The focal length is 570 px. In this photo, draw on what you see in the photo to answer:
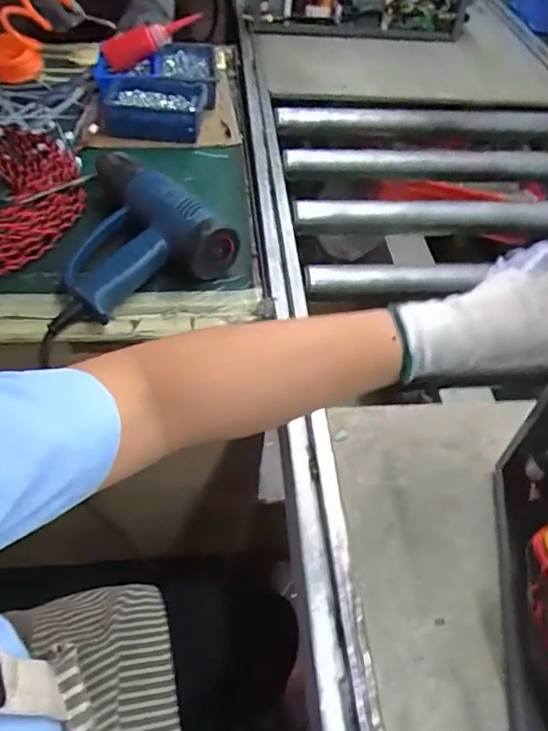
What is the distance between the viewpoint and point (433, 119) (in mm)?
1095

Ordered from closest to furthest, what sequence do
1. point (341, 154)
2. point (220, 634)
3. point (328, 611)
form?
point (328, 611) → point (220, 634) → point (341, 154)

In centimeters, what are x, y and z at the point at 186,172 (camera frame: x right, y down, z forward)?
(-12.6, -27.8, 82.2)

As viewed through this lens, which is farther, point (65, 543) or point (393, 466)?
point (65, 543)

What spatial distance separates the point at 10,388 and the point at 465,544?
0.377m

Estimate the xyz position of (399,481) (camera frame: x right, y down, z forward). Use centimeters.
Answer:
(11.3, 10.5, 51.6)

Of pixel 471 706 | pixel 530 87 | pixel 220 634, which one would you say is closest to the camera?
pixel 471 706

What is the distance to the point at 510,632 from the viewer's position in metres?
0.437

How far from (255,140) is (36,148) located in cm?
33.7

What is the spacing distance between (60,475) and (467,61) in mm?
1335

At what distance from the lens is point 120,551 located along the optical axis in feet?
3.133

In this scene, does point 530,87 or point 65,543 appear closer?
point 65,543

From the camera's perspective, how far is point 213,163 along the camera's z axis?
84.4 cm

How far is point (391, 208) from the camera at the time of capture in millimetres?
860

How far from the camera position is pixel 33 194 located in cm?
74.9

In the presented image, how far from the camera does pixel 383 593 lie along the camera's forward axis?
0.449 meters

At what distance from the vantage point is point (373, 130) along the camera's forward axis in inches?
42.83

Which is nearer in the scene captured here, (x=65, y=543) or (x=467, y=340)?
(x=467, y=340)

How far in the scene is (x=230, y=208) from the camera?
0.771m

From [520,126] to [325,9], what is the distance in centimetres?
52.5

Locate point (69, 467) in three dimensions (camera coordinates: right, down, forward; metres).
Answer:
(-0.110, 0.055, 0.307)

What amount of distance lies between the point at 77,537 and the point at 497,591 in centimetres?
67.5

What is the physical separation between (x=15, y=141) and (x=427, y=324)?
751 millimetres
